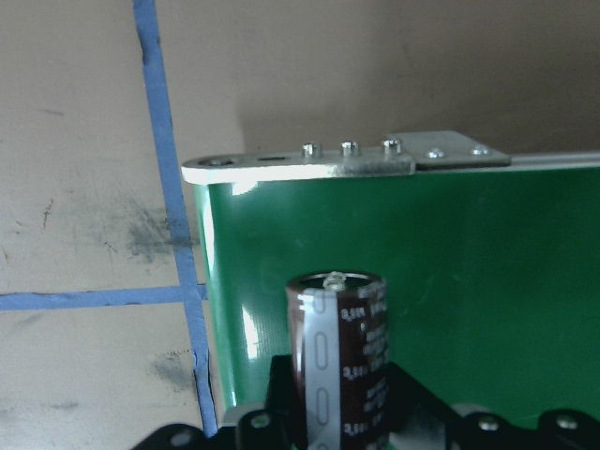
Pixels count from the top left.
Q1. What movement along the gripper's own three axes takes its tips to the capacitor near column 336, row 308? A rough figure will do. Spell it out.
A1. Left by three millimetres, up by forty millimetres and back by forty millimetres

